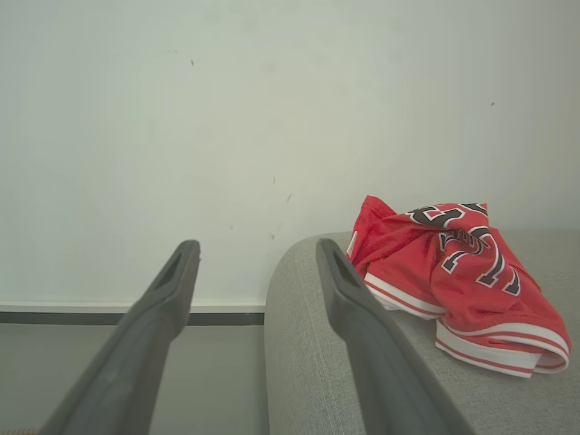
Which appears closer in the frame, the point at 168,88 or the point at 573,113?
the point at 168,88

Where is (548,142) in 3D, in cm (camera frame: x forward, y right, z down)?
(61.8, 52.0, -15.0)

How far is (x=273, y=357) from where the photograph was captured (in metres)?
0.368

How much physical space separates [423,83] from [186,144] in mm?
442

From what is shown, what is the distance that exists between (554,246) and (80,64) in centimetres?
81.3

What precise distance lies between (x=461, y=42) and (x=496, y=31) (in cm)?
6.4

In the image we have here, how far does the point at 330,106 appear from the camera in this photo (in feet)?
1.797

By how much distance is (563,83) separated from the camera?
0.577 meters

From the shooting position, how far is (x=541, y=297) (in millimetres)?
246

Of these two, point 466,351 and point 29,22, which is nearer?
point 466,351

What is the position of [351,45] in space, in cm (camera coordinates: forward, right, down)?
(51.5, 10.2, -28.8)

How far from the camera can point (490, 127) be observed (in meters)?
0.594

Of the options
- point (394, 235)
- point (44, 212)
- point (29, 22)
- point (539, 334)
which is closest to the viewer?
point (539, 334)

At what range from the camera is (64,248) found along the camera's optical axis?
58.3 cm

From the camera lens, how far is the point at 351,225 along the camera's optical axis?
0.639 meters

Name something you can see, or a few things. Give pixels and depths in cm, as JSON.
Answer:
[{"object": "numbered red jersey", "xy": [455, 272], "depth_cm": 24.6}]

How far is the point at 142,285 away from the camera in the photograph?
635mm

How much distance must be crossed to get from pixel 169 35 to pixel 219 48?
0.081 meters
